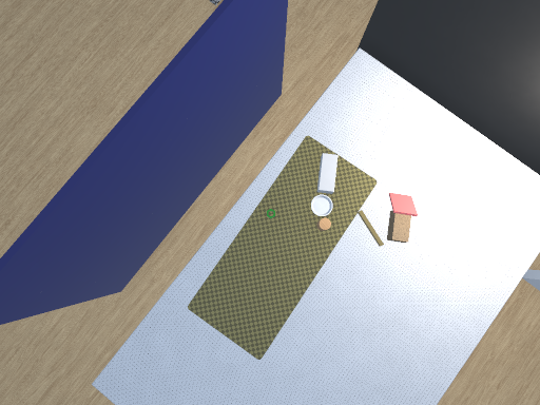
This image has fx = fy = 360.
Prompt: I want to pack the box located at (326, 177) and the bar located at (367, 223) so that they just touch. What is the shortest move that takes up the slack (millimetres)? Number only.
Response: 95

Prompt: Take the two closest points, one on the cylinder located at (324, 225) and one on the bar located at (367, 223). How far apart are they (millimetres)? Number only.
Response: 97

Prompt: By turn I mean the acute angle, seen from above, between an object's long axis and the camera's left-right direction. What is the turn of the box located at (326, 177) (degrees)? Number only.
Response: 83

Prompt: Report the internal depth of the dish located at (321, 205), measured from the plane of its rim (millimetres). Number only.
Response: 9

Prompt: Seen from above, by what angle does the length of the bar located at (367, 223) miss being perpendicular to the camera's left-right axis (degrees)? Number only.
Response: 31

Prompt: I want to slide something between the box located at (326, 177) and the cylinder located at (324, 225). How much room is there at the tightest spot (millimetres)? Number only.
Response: 81

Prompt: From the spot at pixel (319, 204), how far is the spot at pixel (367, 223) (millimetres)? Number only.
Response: 154

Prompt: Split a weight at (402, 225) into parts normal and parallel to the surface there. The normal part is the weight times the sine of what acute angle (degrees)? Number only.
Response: 90

